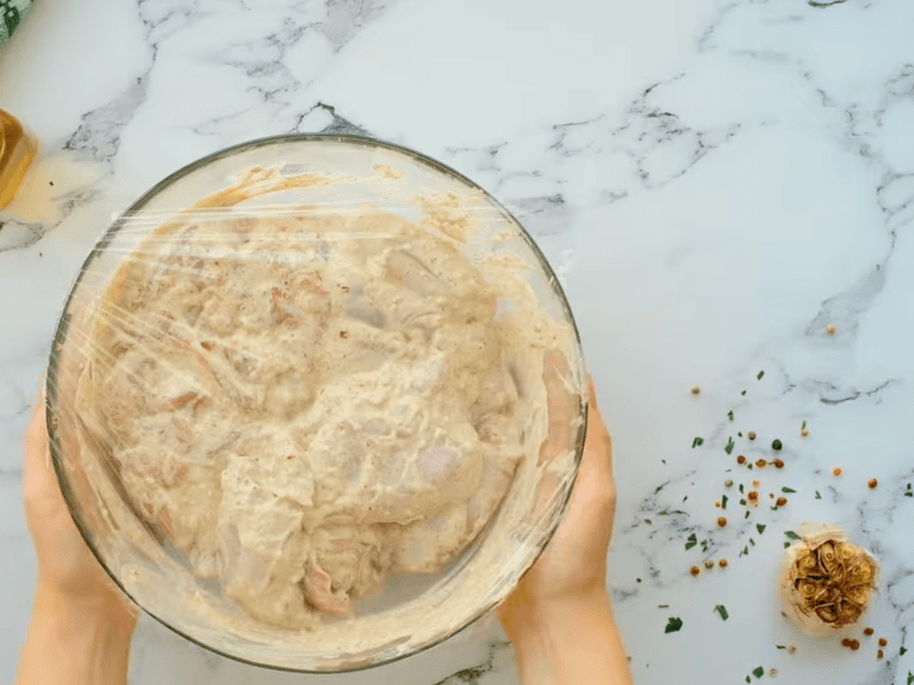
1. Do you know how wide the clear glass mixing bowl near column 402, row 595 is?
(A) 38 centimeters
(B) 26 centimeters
(B)
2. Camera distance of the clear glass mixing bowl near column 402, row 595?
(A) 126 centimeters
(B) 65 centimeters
(B)
